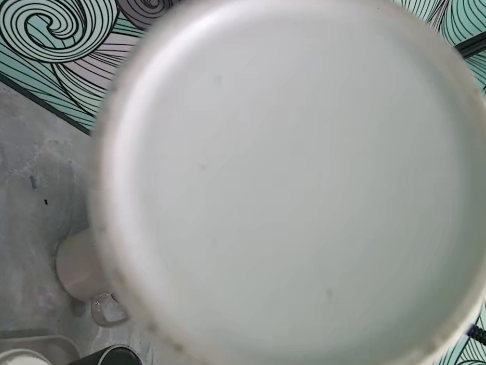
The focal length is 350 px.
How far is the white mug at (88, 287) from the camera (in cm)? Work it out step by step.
Real span ≈ 12.5 cm
Endpoints: (67, 238), (105, 326)
Span in pixels = √((105 - 67)² + (326 - 238)²) = 96 px
Depth = focal length × real span / span in pixels = 350 × 12.5 / 96 = 45.6 cm
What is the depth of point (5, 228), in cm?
39.5
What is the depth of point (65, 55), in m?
0.526
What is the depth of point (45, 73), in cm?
53.5
